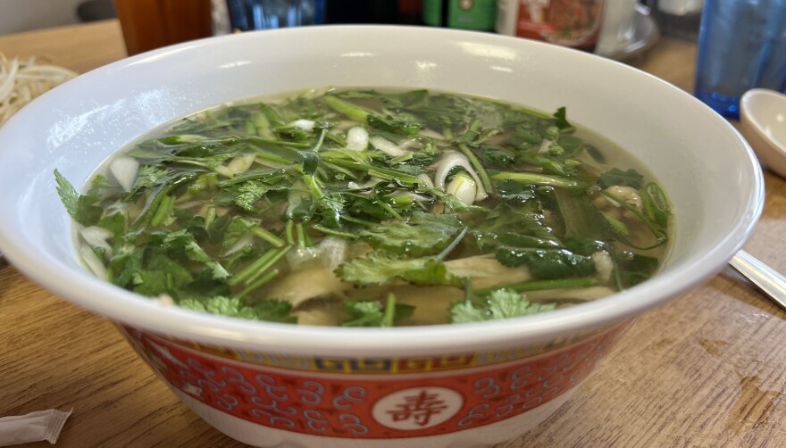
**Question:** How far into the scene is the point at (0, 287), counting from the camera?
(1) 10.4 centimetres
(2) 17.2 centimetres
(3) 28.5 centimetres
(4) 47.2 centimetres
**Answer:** (3)

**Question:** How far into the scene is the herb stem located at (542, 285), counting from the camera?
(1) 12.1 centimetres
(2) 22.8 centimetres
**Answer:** (2)

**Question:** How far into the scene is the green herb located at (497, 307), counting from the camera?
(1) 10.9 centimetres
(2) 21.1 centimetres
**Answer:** (2)

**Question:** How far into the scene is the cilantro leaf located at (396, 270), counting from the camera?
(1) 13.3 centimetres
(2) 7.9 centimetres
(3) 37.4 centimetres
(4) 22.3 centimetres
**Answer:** (4)

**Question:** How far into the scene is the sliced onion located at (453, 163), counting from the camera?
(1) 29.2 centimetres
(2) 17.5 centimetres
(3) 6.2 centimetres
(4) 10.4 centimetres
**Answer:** (1)

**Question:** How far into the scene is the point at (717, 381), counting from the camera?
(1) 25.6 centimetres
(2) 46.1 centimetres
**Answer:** (1)

